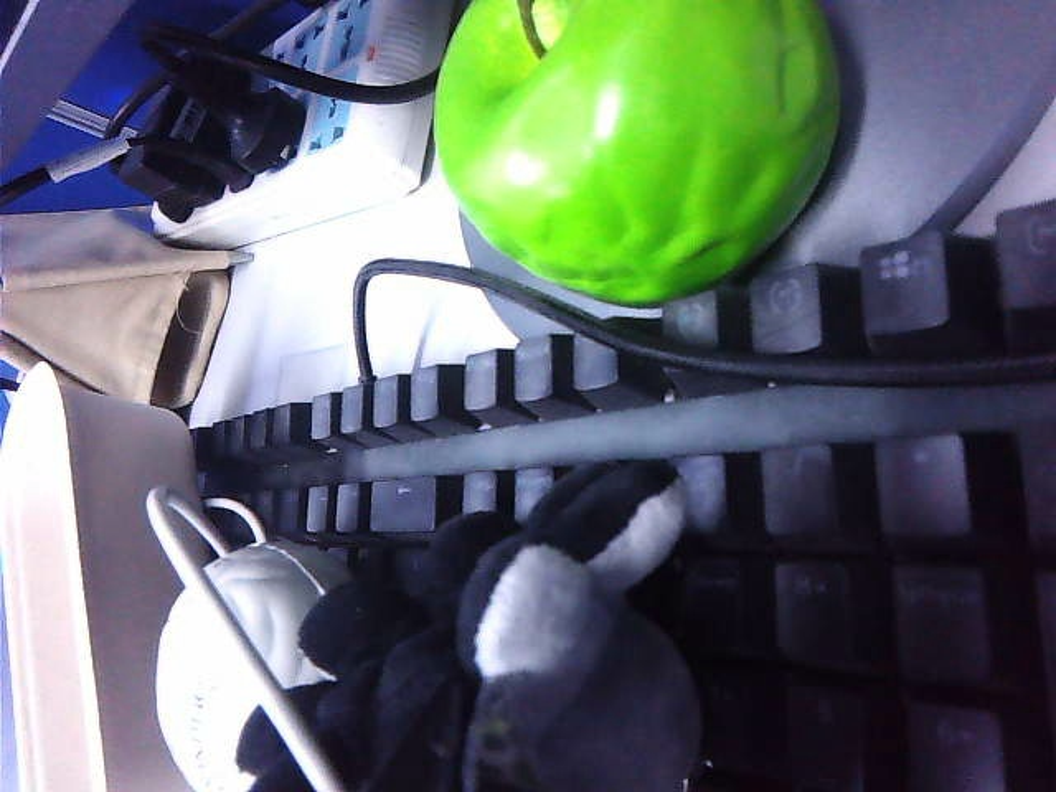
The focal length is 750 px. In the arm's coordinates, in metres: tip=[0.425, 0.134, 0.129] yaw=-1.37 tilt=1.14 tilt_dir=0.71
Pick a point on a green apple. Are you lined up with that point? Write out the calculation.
Green apple: pixel (632, 152)
Spot straight below the gripper: (540, 686)
Offset right in the picture: about 0.016 m
Offset up in the picture: about 0.083 m
Picture right, in the arm's axes = (cos(yaw), sin(yaw)) = (cos(-1.37), sin(-1.37)) = (0.199, -0.980)
Picture up, in the arm's axes = (-sin(yaw), cos(yaw)) = (0.980, 0.199)
Move = offset right * picture right + offset up * picture up = 0.016 * (0.199, -0.980) + 0.083 * (0.980, 0.199) = (0.085, 0.001) m
New position = tip + move = (0.425, 0.134) + (0.085, 0.001) = (0.510, 0.135) m
Distance to move = sqrt(0.085^2 + 0.001^2) = 0.085 m
Lined up (within 0.02 m)? 0.085 >= 0.02, so no
